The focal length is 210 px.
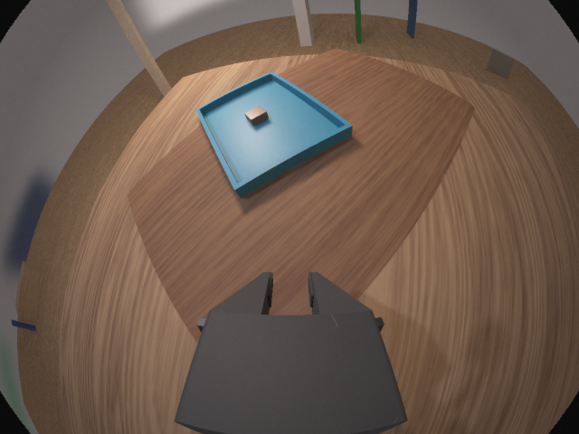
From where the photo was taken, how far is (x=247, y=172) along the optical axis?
10.28 inches

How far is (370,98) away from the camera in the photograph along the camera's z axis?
29.6 centimetres

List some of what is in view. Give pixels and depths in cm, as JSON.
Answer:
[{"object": "tray", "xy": [270, 135], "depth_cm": 28.5}, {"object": "block", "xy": [256, 116], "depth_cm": 29.1}]

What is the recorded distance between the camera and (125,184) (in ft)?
1.048

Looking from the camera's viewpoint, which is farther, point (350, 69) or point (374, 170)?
point (350, 69)

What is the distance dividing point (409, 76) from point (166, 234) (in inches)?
20.77

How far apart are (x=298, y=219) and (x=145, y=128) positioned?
1.514ft

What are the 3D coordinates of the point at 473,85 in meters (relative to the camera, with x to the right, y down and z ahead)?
(0.443, -0.317, 0.293)

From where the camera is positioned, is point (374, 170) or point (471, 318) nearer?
point (471, 318)

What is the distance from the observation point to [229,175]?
0.244 metres

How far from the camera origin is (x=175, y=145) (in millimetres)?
331

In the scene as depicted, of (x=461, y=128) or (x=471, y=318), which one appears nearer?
(x=471, y=318)

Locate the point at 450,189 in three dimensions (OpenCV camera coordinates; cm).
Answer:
(19.8, -3.4, 20.5)

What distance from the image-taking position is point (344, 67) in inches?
14.04

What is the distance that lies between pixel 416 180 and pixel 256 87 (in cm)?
33.8

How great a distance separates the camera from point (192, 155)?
1.002 feet

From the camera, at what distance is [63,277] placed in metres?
1.045
